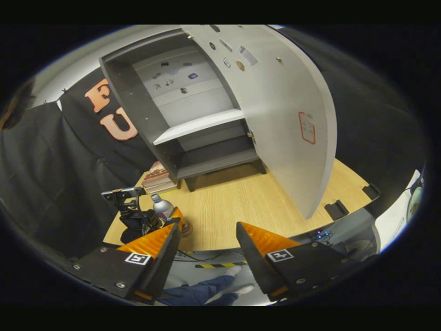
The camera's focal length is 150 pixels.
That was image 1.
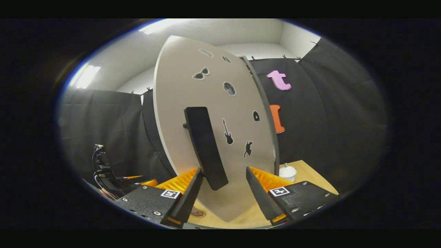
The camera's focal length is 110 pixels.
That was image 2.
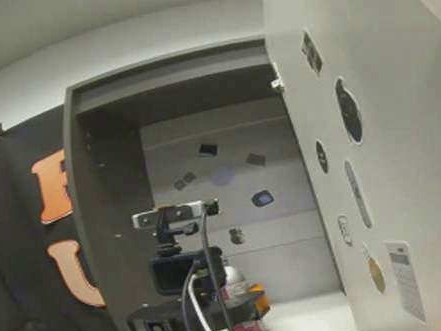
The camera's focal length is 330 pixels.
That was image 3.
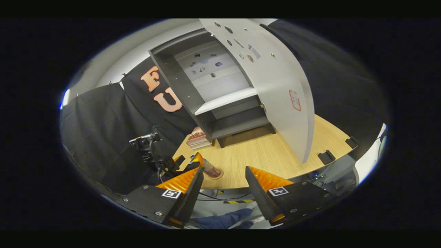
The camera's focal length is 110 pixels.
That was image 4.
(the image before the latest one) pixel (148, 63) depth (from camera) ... 0.581 meters
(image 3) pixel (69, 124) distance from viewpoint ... 0.548 meters
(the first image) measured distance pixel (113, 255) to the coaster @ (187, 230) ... 0.515 meters
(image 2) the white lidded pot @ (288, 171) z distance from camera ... 0.526 meters
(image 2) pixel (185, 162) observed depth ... 0.139 meters
